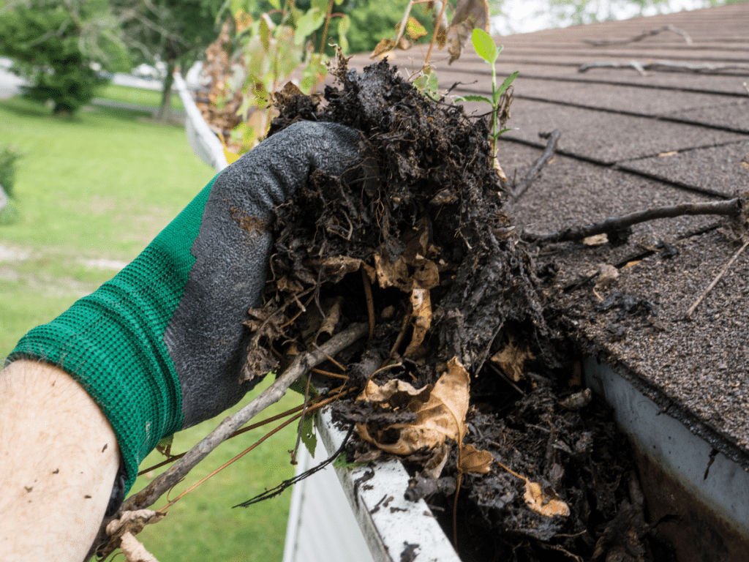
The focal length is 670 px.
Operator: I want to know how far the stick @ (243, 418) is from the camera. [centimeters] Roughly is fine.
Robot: I'd say 31 cm.
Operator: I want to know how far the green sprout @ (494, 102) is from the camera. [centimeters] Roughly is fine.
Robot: I'd say 37 cm.
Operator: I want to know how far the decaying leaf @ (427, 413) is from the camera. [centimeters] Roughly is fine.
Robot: I'd say 29 cm.
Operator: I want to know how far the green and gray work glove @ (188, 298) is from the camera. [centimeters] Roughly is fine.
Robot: I'd say 32 cm.
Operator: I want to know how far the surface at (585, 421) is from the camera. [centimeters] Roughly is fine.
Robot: I'd say 32 cm.
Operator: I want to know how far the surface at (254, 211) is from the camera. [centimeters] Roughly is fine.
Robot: I'd say 32 cm.
